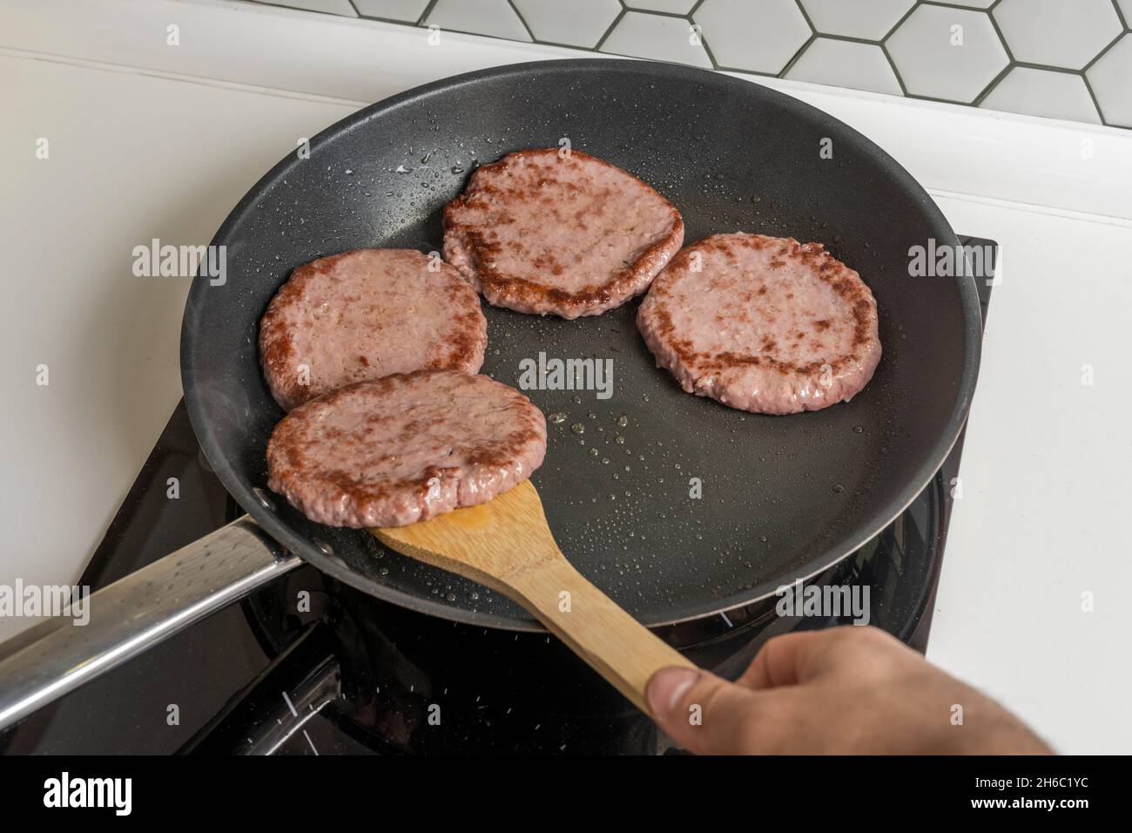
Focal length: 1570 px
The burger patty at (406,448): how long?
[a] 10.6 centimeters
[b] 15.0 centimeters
a
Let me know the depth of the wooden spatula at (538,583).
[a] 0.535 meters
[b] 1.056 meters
a
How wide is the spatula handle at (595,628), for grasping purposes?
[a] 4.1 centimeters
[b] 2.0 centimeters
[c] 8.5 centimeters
b
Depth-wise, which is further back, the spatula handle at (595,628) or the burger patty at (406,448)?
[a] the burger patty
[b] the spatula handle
a
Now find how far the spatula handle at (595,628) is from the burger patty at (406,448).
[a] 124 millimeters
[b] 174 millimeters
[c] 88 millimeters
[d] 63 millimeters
a
